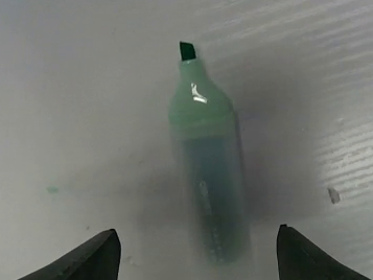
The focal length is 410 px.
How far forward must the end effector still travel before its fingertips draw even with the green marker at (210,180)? About 0.026 m along the axis.
